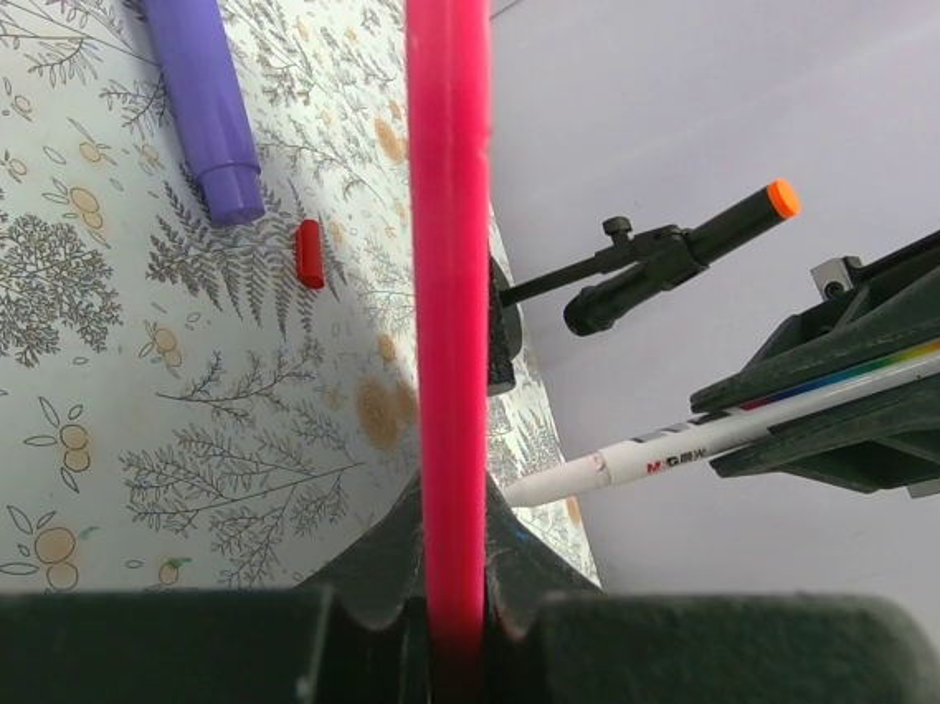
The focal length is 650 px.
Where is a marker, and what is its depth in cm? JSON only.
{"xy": [697, 438], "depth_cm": 15.6}
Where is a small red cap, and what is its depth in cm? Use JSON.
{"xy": [308, 235], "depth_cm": 36.9}
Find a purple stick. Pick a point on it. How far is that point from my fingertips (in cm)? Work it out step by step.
Where the fingertips would meet: at (456, 481), depth ≈ 14.9 cm
Purple stick: at (187, 28), depth ≈ 29.1 cm
Forward = object depth − fingertip depth = 29.1 − 14.9 = 14.2 cm
Right of the fingertips ≈ -12.4 cm
Down from the fingertips ≈ -18.8 cm
Total distance = √(forward² + right² + down²) = √(14.2² + (-12.4)² + (-18.8)²) = 26.6 cm
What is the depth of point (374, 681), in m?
0.048
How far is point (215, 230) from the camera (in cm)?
31.0
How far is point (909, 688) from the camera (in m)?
0.032
